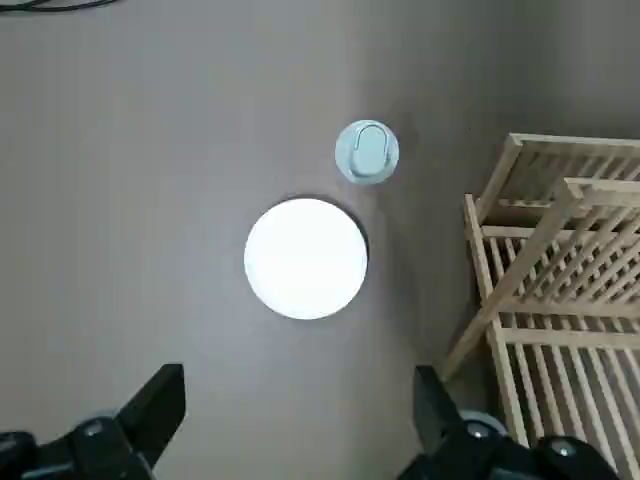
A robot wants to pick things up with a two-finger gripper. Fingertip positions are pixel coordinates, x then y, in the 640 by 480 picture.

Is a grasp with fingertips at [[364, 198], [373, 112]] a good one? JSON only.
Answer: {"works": true}

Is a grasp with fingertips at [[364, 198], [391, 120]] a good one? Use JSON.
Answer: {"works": true}

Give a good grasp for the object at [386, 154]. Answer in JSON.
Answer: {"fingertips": [[339, 119], [388, 189]]}

